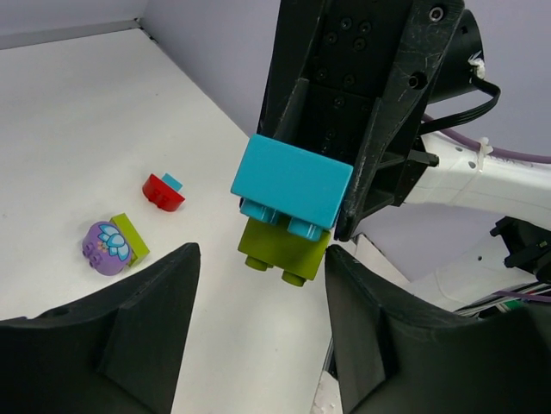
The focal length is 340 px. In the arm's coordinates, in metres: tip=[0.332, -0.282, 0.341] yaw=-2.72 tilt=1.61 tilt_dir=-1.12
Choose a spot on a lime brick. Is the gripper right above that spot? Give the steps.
Lime brick: pixel (284, 250)
Where the gripper would land: (259, 250)
Offset right in the image ≈ -0.005 m (measured in the arm's xy plane; from this camera angle, the point appears right of the landing spot)
Offset up in the image ≈ -0.016 m
Image right, in the arm's axes = (cos(yaw), sin(yaw)) = (cos(-2.72), sin(-2.72)) = (-0.912, -0.409)
Image up, in the arm's axes = (-sin(yaw), cos(yaw)) = (0.409, -0.912)
Move = offset right × image right + offset up × image up = -0.005 × (-0.912, -0.409) + (-0.016) × (0.409, -0.912) = (-0.002, 0.017) m
New position = tip + move = (0.332, -0.282) + (-0.002, 0.017) = (0.330, -0.265) m
Distance to move = √((-0.002)² + 0.017²) = 0.017 m
Lined up (within 0.02 m)? 0.017 < 0.02, so yes
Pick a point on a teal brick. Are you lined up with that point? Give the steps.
Teal brick: pixel (294, 183)
Where the gripper would land: (259, 250)
Offset right in the image ≈ -0.026 m (measured in the arm's xy plane; from this camera angle, the point appears right of the landing spot)
Offset up in the image ≈ -0.020 m (measured in the arm's xy plane; from this camera angle, the point appears above the landing spot)
Image right, in the arm's axes = (cos(yaw), sin(yaw)) = (cos(-2.72), sin(-2.72)) = (-0.912, -0.409)
Image up, in the arm's axes = (-sin(yaw), cos(yaw)) = (0.409, -0.912)
Move = offset right × image right + offset up × image up = -0.026 × (-0.912, -0.409) + (-0.020) × (0.409, -0.912) = (0.016, 0.029) m
New position = tip + move = (0.332, -0.282) + (0.016, 0.029) = (0.348, -0.253) m
Distance to move = √(0.016² + 0.029²) = 0.033 m
Lined up (within 0.02 m)? 0.033 ≥ 0.02, so no
